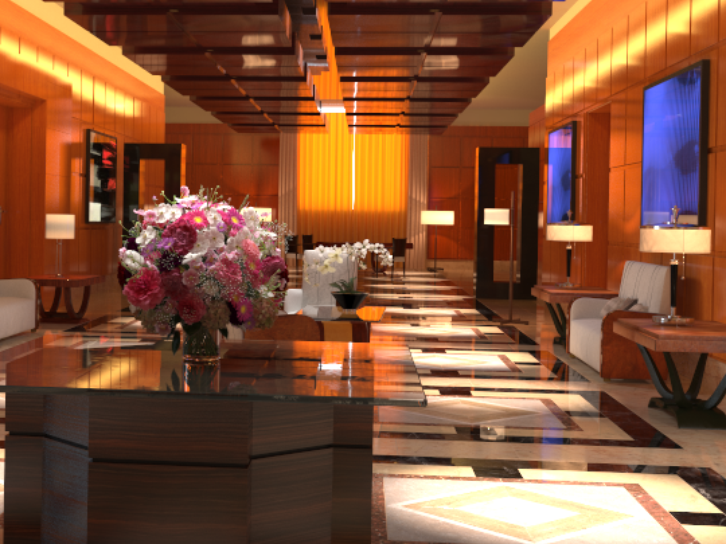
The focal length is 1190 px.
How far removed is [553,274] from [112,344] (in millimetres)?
12867

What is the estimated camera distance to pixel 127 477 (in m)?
3.80

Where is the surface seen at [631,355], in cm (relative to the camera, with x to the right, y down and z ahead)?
(212, 66, 981)

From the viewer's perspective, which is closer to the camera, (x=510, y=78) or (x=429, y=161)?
(x=510, y=78)

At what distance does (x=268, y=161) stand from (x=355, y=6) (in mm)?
19830

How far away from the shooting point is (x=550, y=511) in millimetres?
5454

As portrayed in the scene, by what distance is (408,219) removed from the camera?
31.2m

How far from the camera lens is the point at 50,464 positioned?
416cm

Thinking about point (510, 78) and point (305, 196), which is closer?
point (510, 78)

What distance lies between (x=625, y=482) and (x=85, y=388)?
3.34 metres

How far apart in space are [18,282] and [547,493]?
8035 millimetres

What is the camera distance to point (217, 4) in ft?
38.1

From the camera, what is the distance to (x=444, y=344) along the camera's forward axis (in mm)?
12482

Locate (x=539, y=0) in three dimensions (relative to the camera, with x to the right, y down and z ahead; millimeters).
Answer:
(1583, -2452, 10881)

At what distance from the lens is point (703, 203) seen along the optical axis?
965 cm

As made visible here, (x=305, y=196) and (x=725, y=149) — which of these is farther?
(x=305, y=196)

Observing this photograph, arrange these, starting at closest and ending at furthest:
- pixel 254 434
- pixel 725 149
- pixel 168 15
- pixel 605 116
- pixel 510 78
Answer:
pixel 254 434
pixel 725 149
pixel 168 15
pixel 605 116
pixel 510 78

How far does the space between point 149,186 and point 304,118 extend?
341cm

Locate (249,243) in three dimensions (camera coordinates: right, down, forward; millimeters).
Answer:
(-410, -102, 4272)

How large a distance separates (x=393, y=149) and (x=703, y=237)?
23.4m

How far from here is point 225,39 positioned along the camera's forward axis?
13.3 meters

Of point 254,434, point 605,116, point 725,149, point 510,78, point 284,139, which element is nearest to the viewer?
point 254,434

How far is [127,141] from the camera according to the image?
2088cm
